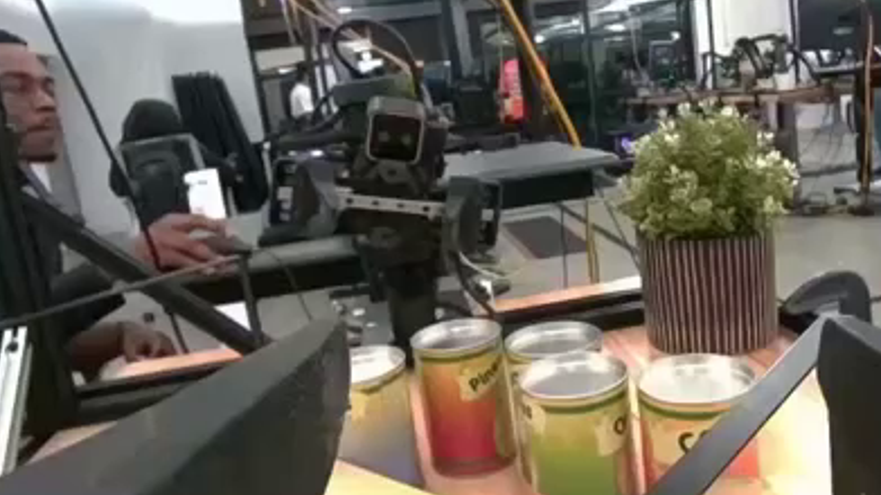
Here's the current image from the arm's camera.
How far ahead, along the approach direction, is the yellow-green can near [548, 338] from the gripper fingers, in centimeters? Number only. 34.7
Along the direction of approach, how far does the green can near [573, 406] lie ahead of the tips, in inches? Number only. 10.2
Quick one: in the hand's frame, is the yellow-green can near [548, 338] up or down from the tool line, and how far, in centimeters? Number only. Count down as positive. 19.9
